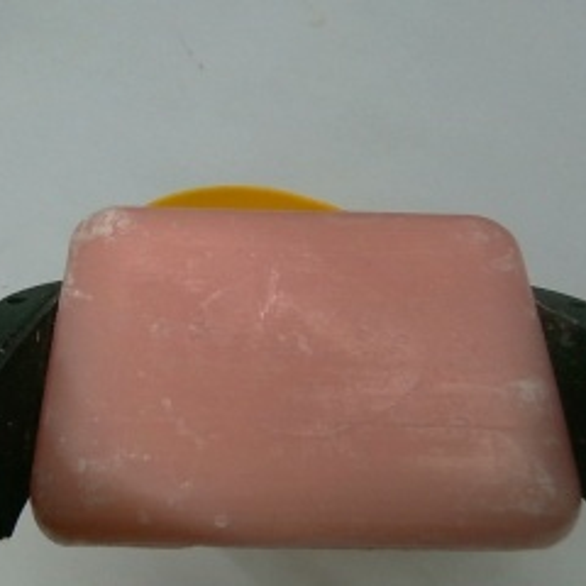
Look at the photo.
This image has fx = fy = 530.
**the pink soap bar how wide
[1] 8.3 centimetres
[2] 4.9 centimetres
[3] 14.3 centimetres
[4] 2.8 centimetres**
2

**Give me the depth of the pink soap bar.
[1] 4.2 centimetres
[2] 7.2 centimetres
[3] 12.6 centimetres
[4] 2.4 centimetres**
2

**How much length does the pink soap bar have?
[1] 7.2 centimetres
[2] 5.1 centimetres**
1

